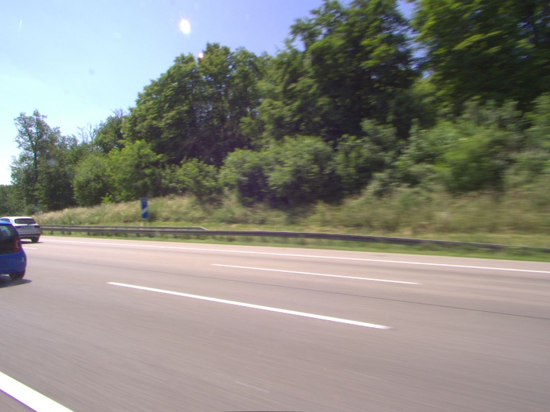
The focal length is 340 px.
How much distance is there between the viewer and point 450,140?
2077cm

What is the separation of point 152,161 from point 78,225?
11.2m

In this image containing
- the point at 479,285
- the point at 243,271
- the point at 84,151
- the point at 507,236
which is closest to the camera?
the point at 479,285

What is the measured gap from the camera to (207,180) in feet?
92.9

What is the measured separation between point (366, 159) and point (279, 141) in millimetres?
8018

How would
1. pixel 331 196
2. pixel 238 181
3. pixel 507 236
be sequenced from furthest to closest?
pixel 238 181, pixel 331 196, pixel 507 236

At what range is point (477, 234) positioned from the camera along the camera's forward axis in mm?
16455

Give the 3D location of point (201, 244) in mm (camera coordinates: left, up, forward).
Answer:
(4402, -2207, 20050)

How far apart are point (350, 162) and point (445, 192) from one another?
21.3 ft

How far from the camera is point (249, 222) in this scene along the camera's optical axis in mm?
23962

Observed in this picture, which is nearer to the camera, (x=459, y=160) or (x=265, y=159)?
(x=459, y=160)

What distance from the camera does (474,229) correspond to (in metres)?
16.6

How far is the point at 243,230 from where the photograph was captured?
23321mm

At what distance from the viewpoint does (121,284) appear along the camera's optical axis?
24.8 ft

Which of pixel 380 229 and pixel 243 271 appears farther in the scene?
pixel 380 229

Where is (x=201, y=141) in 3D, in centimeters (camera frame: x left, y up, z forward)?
(834, 702, 3821)

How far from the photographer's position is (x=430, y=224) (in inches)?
699

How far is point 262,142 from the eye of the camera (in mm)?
30095

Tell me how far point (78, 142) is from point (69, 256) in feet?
247

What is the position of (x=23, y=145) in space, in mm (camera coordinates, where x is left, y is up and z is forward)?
(55780, 12998, 72705)

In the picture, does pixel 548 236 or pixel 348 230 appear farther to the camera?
pixel 348 230

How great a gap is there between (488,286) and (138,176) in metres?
35.7

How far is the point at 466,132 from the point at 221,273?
62.1 feet
